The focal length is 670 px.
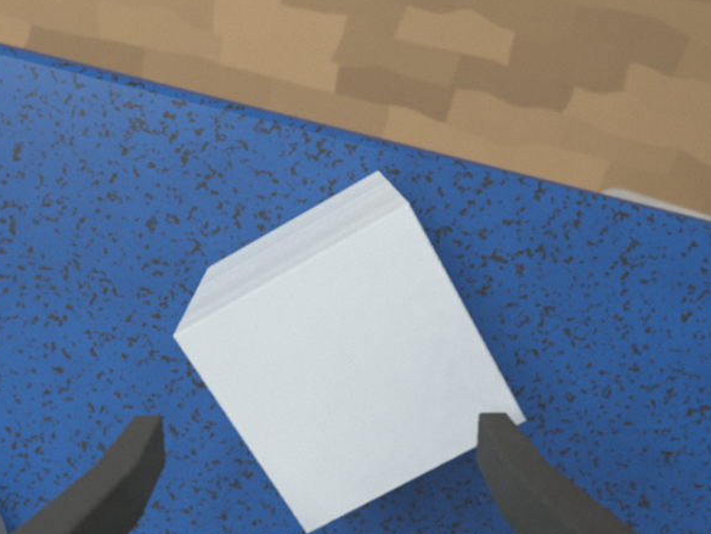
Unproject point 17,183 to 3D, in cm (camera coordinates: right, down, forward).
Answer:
(-9.8, -2.4, 18.9)

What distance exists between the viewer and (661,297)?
0.214m

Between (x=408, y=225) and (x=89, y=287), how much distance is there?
0.358 feet

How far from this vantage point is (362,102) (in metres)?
0.806

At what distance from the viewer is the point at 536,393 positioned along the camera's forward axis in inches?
8.65

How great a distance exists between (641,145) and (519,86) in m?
0.173

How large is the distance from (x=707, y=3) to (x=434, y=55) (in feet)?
1.078

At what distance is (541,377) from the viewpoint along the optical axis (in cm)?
21.8

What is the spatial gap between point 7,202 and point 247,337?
0.096 m

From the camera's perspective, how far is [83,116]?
0.186 meters

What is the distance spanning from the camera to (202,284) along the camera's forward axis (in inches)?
7.12

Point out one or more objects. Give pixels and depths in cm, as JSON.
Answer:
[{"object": "cube", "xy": [343, 353], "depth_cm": 14.8}]

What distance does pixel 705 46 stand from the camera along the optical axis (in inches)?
32.36

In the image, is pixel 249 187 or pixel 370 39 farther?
pixel 370 39

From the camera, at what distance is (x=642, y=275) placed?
212mm

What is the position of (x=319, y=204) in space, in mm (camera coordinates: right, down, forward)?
(-11, -18, 197)
